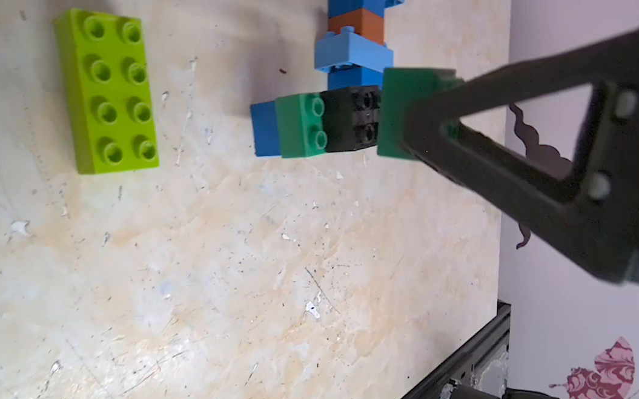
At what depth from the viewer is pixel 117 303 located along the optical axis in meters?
0.19

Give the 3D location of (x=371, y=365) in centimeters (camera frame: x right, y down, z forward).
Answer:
(5.0, 15.4, 39.6)

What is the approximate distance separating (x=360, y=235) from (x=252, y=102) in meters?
0.16

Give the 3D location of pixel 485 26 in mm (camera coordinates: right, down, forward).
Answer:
(228, -224, 611)

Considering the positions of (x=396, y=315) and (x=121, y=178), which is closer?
(x=121, y=178)

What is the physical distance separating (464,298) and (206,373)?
45.4cm

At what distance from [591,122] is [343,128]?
0.12 m

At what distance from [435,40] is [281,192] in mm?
296

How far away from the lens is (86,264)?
0.594ft

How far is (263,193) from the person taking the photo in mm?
273

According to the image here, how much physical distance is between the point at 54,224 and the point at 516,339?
0.82 m

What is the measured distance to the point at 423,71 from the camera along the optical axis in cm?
16.0

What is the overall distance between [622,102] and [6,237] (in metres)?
0.22

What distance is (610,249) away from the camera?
0.401 feet

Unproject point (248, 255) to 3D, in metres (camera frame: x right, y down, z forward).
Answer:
(-0.048, 0.035, 0.264)

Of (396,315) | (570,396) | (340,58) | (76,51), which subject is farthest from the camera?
(570,396)

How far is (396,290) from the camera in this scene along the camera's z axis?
1.409 feet

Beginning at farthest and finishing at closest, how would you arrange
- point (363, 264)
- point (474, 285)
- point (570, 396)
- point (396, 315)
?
point (570, 396) → point (474, 285) → point (396, 315) → point (363, 264)

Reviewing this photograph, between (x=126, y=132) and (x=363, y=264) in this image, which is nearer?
(x=126, y=132)

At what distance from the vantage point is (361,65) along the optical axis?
12.11 inches

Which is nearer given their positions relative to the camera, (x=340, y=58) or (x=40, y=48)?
(x=40, y=48)

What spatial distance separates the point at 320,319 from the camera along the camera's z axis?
327 mm

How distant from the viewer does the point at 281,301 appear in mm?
290
